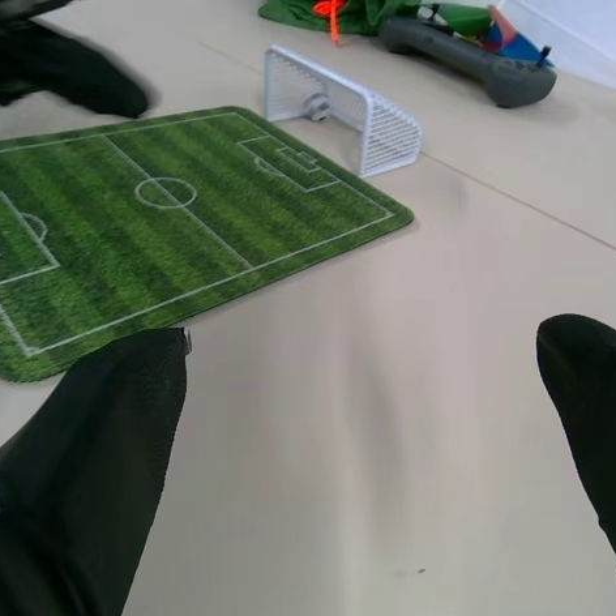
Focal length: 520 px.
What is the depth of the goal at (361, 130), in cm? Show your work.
Actual size ~ 12.5 cm
Endpoints: (264, 78), (415, 160)
Size in pixels = sqrt((415 - 264)**2 + (160 - 78)**2) = 172 px
Depth = focal length * actual size / size in pixels = 520 * 12.5 / 172 = 37.8 cm
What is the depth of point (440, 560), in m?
0.158
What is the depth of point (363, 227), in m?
0.296
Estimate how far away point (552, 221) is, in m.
0.344
